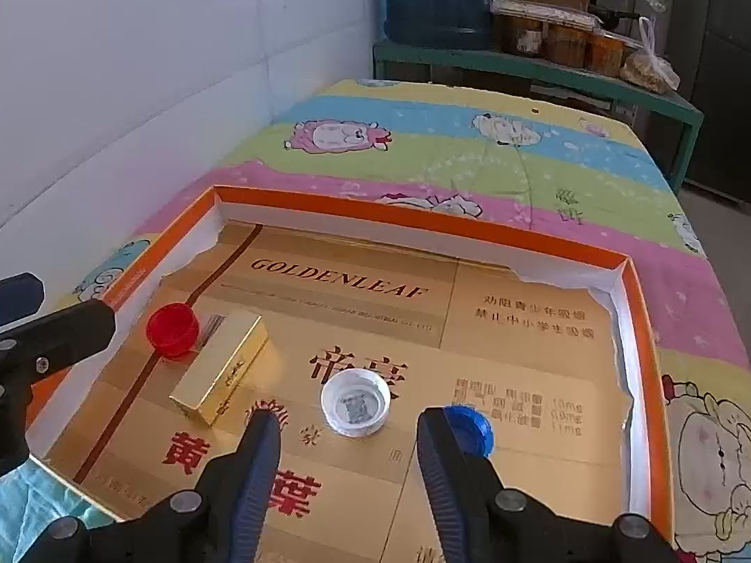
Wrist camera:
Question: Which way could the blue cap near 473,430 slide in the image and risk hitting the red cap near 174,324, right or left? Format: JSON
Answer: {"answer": "left"}

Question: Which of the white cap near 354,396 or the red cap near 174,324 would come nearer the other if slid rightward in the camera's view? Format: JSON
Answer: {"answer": "the red cap"}

